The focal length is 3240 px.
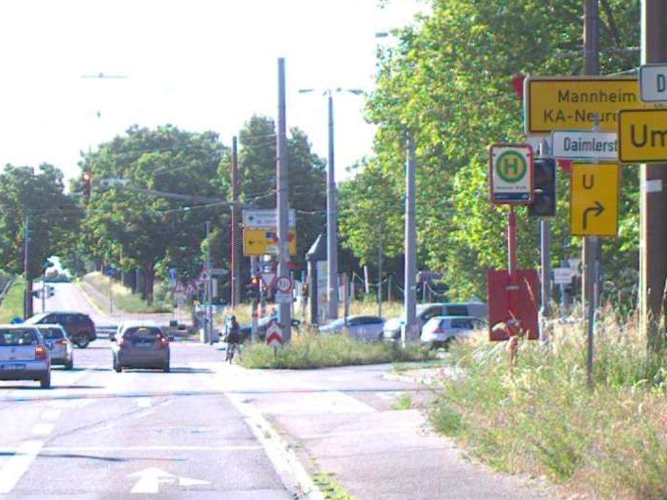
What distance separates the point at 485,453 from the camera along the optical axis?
29212 millimetres

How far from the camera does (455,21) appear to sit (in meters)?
79.0

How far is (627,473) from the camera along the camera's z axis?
22.4 metres

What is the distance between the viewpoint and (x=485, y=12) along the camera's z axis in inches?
3100

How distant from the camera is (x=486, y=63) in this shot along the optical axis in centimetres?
7830

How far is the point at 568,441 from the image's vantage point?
24.7m

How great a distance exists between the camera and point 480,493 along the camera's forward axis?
83.4 feet

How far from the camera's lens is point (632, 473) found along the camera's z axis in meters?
22.3

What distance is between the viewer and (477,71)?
259 ft
